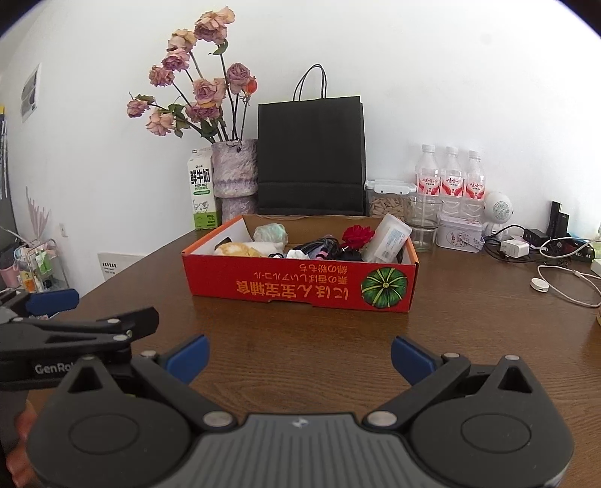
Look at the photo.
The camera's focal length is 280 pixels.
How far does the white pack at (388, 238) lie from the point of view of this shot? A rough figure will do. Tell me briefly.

39 cm, roughly.

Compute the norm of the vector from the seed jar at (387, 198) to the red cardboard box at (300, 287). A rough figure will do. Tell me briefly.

Approximately 34 cm.

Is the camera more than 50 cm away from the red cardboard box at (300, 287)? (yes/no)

No.

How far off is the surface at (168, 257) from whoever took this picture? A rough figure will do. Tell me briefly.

58 cm.

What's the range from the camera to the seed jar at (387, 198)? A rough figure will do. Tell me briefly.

It's roughly 59 cm from the lens.

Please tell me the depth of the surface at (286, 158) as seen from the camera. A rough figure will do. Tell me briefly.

Roughly 62 cm from the viewpoint.

